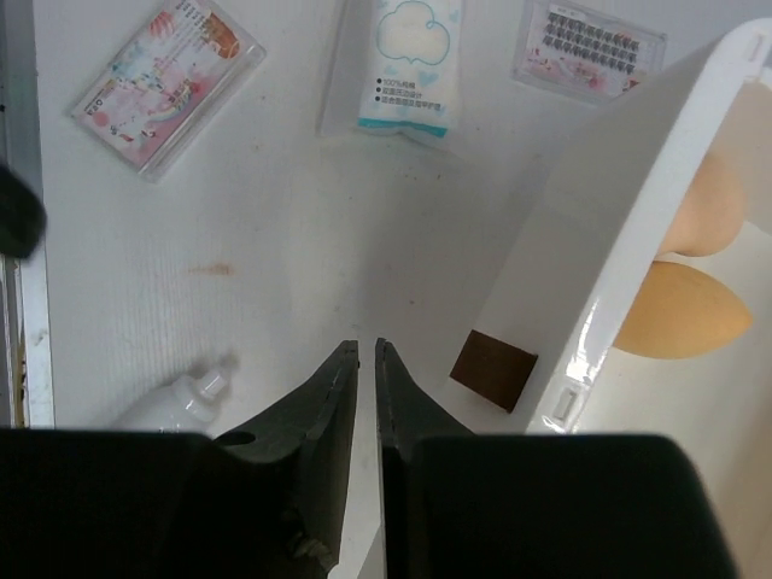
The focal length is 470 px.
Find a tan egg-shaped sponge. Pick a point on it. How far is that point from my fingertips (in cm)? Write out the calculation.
Where the fingertips would meet: pixel (366, 349), depth ≈ 14.9 cm
Tan egg-shaped sponge: pixel (684, 314), depth ≈ 17.7 cm
Forward = object depth - fingertip depth = 17.7 - 14.9 = 2.8 cm
Right of the fingertips ≈ 11.9 cm
Down from the fingertips ≈ -1.0 cm
Straight-line distance = √(forward² + right² + down²) = √(2.8² + 11.9² + (-1.0)²) = 12.3 cm
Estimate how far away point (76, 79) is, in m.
0.297
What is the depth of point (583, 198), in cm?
17.1
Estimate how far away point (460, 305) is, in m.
0.361
